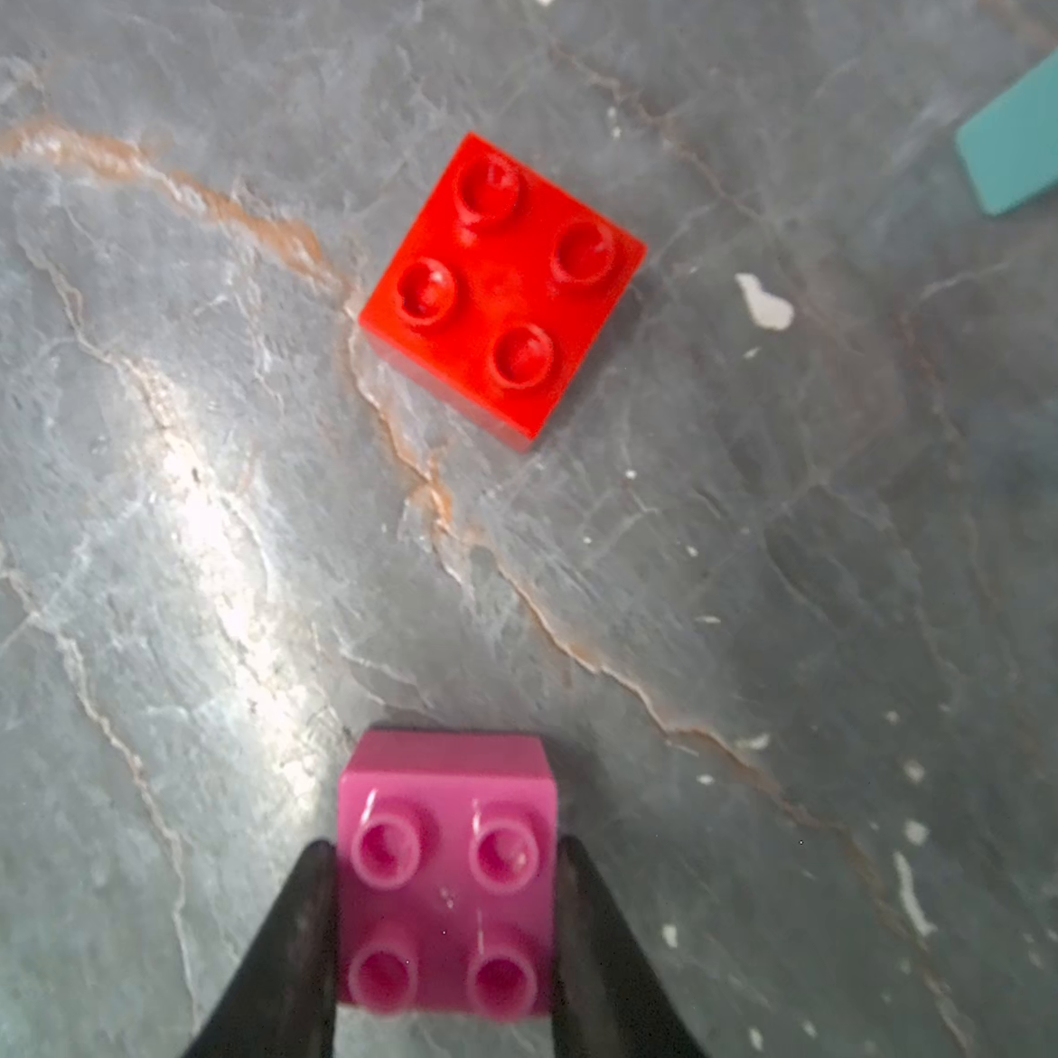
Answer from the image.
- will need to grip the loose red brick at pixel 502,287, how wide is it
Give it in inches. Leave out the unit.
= 1.2
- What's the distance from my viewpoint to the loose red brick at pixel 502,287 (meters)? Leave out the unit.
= 0.089
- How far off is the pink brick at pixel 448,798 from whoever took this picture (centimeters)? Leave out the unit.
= 8.7
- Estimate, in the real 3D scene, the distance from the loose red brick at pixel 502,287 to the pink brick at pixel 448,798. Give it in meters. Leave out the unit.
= 0.070
